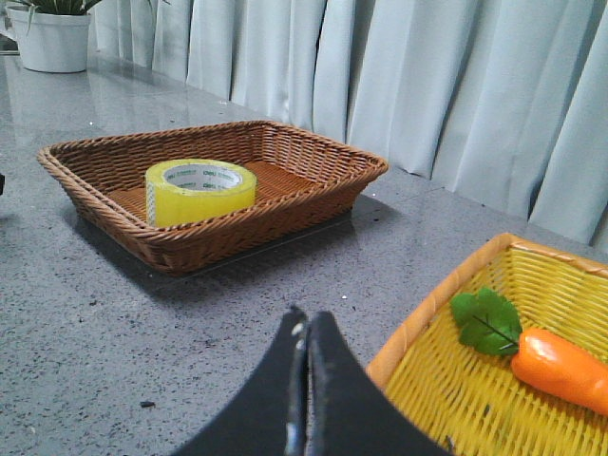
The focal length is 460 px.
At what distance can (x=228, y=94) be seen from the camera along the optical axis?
1.090 metres

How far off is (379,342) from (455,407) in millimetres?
82

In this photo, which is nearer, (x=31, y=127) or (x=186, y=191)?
(x=186, y=191)

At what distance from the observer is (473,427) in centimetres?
29.6

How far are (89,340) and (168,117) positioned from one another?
24.64 inches

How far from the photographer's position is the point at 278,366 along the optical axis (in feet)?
0.282

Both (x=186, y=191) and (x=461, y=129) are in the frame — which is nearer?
(x=186, y=191)

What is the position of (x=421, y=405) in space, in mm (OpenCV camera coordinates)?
(68, 112, 280)

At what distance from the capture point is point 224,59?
3.469 feet

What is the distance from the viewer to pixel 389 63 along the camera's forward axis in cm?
73.8

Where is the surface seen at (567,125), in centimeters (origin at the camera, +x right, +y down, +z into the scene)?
(31.6, -11.2, 57.1)

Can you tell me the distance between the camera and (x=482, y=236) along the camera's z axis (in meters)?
0.578

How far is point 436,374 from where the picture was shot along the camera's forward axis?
0.302 meters

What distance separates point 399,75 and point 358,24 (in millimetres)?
126

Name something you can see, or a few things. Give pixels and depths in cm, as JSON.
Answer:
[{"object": "green leaf", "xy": [487, 321], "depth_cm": 34.7}, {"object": "white plant pot", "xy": [53, 37], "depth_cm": 106.4}, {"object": "yellow basket", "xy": [428, 323], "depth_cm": 30.6}]

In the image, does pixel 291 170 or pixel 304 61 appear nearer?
pixel 291 170

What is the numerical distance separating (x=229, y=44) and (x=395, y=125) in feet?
1.615

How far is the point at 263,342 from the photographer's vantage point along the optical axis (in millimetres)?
356
